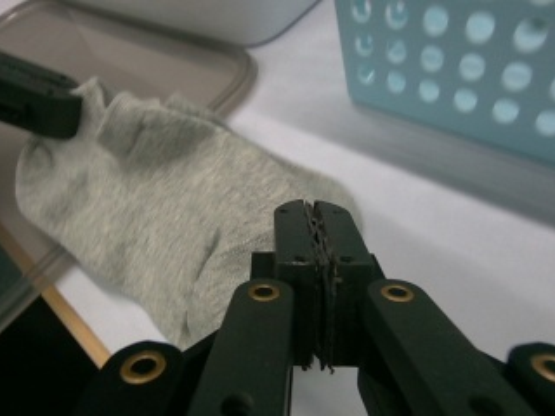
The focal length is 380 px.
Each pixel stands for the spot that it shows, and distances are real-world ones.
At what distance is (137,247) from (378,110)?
127mm

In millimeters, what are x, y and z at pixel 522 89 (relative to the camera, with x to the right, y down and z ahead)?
(84, -41, 128)

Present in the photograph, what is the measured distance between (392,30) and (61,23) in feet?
1.06

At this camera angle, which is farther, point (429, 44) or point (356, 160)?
point (356, 160)

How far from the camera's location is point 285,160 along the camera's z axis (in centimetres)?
17.9

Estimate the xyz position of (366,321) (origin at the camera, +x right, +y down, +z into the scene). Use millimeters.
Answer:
(16, 21, 68)

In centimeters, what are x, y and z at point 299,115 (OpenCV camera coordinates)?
(1.1, -4.8, 19.6)

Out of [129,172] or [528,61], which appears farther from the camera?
[129,172]

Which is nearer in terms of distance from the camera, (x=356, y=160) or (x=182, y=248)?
(x=182, y=248)

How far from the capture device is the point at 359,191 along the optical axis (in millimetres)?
160

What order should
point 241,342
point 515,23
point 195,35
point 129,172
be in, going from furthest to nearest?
point 195,35 → point 129,172 → point 515,23 → point 241,342

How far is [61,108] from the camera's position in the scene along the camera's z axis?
0.16 meters

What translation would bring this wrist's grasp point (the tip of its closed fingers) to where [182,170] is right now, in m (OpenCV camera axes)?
(-0.045, -0.021, 0.032)

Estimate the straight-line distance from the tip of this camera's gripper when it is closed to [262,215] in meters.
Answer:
0.01

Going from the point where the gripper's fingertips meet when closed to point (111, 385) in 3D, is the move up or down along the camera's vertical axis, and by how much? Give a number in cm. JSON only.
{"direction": "down", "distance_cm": 1.8}

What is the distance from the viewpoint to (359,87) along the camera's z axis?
0.18 metres

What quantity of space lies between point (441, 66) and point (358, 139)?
4.8 cm

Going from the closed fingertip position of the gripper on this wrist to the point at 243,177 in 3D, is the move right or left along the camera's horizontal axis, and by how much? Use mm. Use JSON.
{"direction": "left", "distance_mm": 20}

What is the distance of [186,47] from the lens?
260 mm

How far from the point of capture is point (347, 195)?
159 millimetres

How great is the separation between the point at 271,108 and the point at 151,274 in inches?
4.38

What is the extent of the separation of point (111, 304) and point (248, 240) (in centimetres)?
8.1

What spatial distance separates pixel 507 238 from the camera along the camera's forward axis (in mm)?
133

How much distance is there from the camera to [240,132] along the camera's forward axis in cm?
19.9

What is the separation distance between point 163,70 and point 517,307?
0.23m

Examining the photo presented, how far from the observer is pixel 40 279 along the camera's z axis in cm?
16.8

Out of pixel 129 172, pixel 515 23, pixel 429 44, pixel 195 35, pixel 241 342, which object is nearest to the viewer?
pixel 241 342
